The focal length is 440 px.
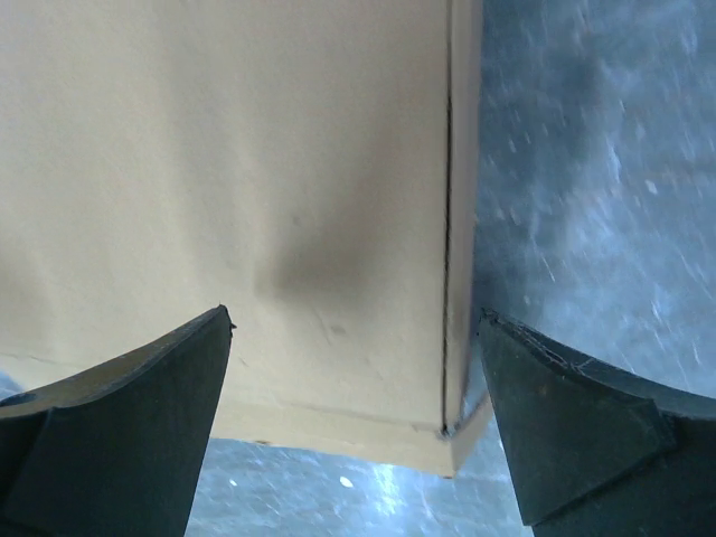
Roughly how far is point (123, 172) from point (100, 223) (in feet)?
0.090

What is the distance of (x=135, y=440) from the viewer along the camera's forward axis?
0.284 ft

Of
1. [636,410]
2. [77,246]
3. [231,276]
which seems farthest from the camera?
[77,246]

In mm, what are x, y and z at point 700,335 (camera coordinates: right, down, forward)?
(146, 28, 184)

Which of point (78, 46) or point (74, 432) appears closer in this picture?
point (74, 432)

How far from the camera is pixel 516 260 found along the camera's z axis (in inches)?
7.66

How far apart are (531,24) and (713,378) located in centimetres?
16.9

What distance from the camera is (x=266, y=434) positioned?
0.641ft

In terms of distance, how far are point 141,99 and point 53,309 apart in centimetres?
11.9

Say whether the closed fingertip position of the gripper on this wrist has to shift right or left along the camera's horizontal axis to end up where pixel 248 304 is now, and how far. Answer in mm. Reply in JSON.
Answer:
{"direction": "left", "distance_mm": 39}

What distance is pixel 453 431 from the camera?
163 mm

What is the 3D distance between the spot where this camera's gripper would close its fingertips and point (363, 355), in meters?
0.016

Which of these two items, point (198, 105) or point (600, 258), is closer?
point (198, 105)

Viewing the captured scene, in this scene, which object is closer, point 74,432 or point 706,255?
point 74,432

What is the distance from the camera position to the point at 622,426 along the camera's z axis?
69 millimetres

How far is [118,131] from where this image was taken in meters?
0.154

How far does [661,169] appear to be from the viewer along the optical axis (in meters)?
0.163

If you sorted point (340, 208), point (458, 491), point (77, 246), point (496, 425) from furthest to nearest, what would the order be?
1. point (458, 491)
2. point (496, 425)
3. point (77, 246)
4. point (340, 208)

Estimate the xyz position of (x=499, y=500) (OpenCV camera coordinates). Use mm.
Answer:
(84, 137, 258)

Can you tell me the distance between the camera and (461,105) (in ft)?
0.393

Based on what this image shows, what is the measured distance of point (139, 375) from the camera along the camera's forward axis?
0.089 metres

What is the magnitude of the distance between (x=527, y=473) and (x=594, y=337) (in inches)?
4.48

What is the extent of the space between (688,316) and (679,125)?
0.262ft

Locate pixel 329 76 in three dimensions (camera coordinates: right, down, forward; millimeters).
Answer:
(-8, -55, 125)

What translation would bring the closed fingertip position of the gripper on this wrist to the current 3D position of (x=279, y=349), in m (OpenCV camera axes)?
(-0.028, 0.014, 0.019)

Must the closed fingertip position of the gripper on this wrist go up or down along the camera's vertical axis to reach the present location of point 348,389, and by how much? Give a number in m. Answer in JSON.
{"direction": "down", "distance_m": 0.029}

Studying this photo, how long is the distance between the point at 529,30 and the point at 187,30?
0.118 m
